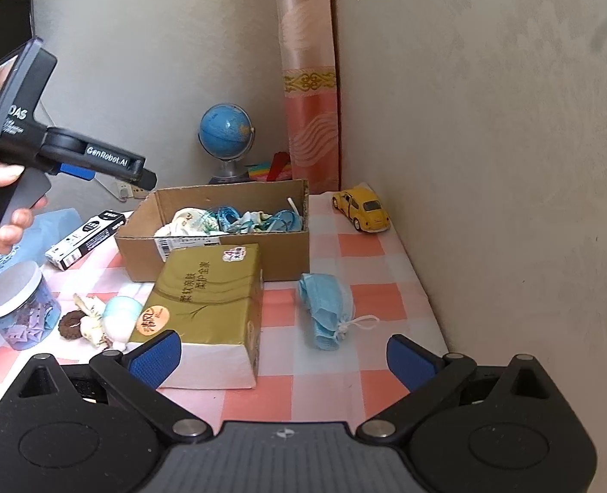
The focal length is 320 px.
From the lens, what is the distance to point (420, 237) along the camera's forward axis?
34.9 cm

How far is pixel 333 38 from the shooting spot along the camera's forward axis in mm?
747

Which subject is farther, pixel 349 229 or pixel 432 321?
pixel 349 229

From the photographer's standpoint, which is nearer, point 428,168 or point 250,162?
point 428,168

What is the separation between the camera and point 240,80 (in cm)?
114.6

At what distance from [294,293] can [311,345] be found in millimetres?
77

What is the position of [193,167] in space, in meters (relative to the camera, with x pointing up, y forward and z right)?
(0.351, 1.323, -0.477)

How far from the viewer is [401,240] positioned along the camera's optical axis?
0.418 metres

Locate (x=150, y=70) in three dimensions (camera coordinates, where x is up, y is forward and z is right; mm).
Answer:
(746, 1080, -625)

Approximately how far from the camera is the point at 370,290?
1.102ft

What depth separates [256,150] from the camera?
130.3cm

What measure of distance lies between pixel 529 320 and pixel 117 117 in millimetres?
1522

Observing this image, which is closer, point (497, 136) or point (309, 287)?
point (497, 136)

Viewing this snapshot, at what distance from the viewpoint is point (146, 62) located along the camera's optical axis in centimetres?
105.6

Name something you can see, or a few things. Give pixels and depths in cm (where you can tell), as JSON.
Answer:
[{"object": "globe", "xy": [224, 132], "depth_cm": 106.3}, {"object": "box", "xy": [219, 259], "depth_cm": 29.3}, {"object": "gold tissue pack", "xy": [209, 302], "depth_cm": 24.2}, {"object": "brown disc", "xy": [70, 325], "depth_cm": 28.6}, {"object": "pale green soft ball", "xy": [122, 314], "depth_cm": 26.3}, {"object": "clear jar", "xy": [21, 305]}]

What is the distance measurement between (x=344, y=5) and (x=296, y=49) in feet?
0.623

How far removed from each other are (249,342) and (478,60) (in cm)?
27.4

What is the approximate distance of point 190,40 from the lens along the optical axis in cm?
103.3
